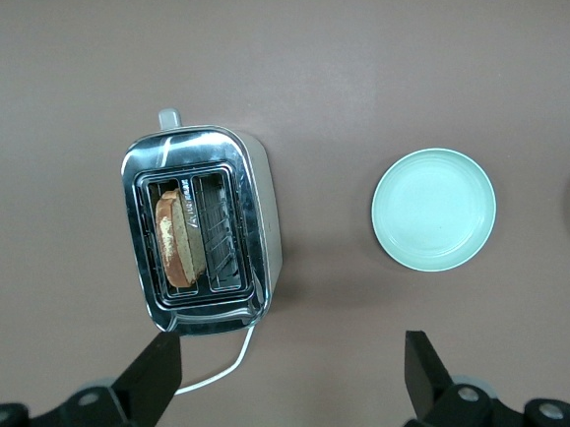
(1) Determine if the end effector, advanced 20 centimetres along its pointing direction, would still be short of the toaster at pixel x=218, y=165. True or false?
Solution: True.
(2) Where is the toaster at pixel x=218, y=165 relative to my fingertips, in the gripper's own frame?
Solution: In the end effector's own frame, reaching the toaster at pixel x=218, y=165 takes a move of 4.1 inches to the left, 2.8 inches up and 10.8 inches forward.
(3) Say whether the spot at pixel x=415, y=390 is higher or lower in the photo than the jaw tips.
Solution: The spot at pixel x=415, y=390 is lower in the photo.
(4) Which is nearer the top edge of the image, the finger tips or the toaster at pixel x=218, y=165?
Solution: The toaster at pixel x=218, y=165 is closer to the top edge than the finger tips.
